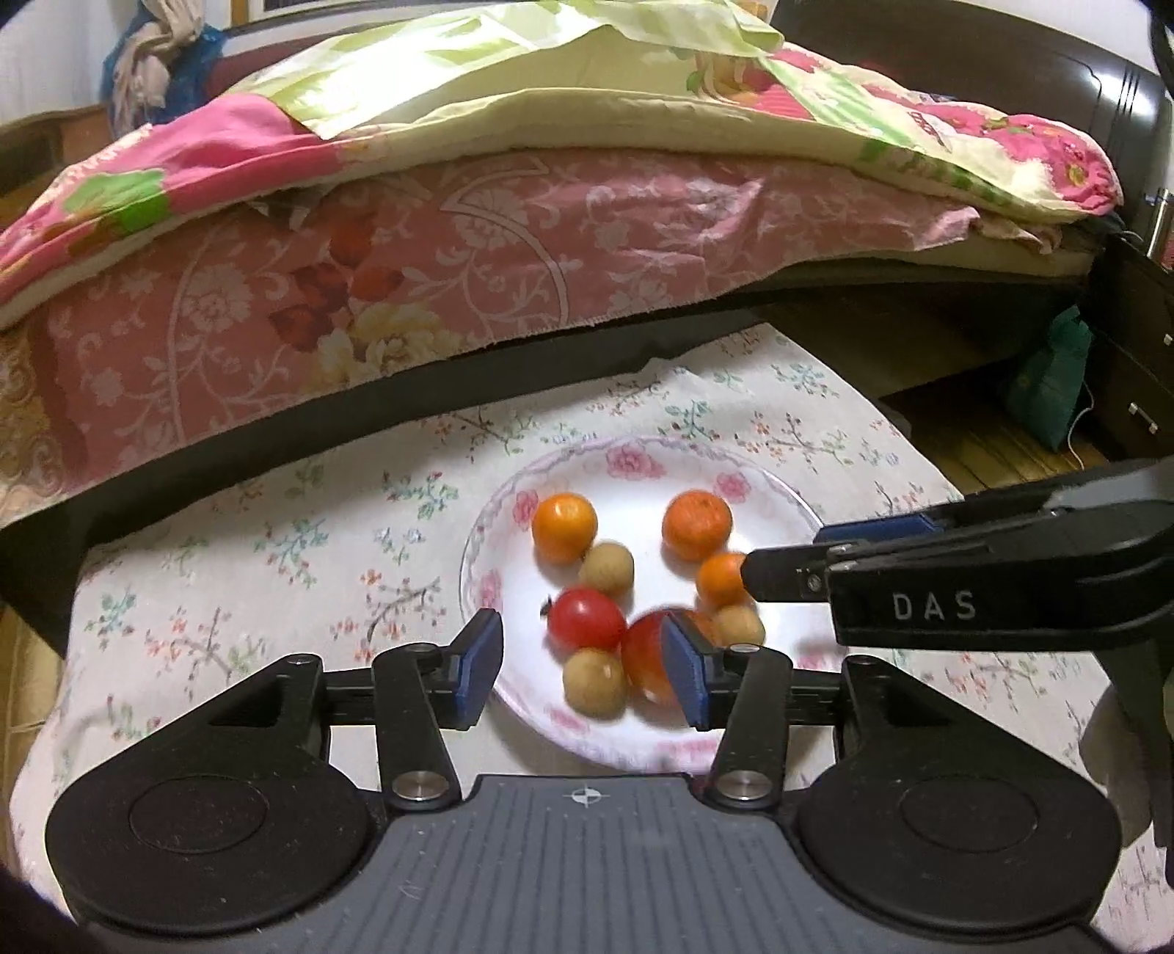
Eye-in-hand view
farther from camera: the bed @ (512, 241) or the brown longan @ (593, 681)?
The bed, it's more distant.
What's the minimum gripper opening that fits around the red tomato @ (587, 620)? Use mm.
Around 33 mm across.
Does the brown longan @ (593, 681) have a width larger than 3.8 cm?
no
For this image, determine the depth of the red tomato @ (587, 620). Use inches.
Maybe 8.9 in.
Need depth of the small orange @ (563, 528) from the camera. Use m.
Somewhere near 0.254 m.
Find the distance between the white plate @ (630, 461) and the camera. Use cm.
Roughly 30.1 cm from the viewpoint.
